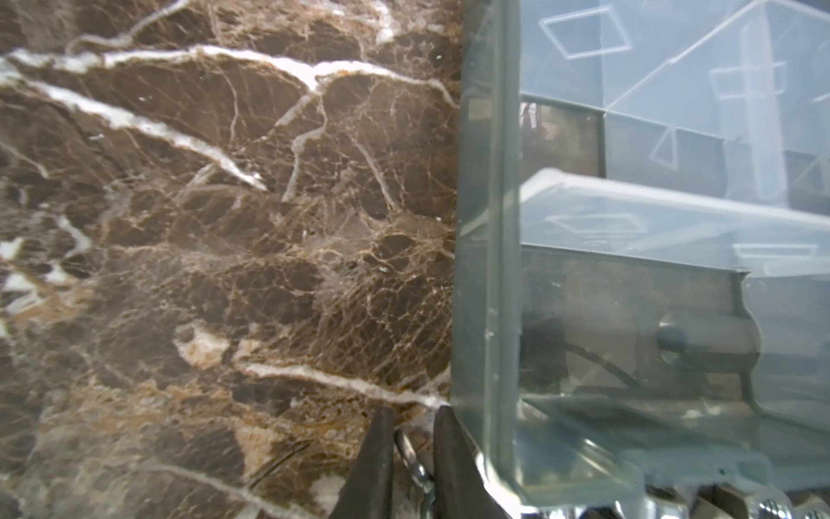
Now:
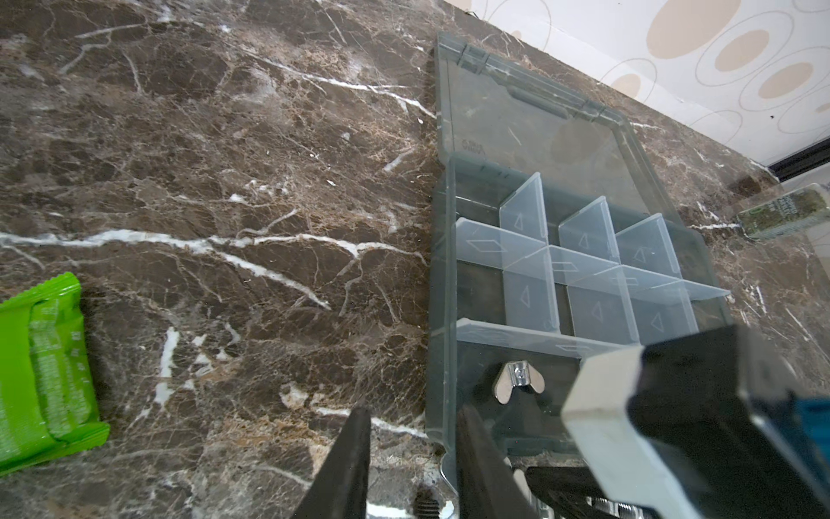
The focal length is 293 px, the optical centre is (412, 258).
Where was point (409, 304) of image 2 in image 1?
[420, 178]
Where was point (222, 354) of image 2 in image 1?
[57, 274]
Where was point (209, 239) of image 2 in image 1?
[11, 56]
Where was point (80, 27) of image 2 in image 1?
out of view
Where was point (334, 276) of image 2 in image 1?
[270, 126]
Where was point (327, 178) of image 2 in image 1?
out of view
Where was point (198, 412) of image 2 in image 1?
[19, 376]
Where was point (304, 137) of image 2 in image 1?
out of view
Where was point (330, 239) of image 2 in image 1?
[260, 56]
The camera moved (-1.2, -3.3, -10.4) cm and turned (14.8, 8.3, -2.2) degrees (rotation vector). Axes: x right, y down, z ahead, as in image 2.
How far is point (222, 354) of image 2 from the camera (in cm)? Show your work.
In image 1: (57, 274)
Lens distortion: small
Without the rotation = (57, 274) rotated by (-14.8, -8.3, 2.2) degrees = (-97, 347)
Parallax in x = -97 - 222 = -319 px
Pixels from centre = -97 - 412 = -509 px
Depth = (focal length × move right - pixels from centre × move ahead) / parallax = (293 × (-1.2) - (-509) × (-10.4)) / (-319) = (-351.6 - 5293.6) / (-319) = -5645.2 / (-319) = 17.7 cm
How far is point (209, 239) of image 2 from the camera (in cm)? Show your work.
In image 1: (11, 56)
Lens distortion: small, but non-square pixels can throw off triangulation
Depth by eye ≈ 19.6 cm
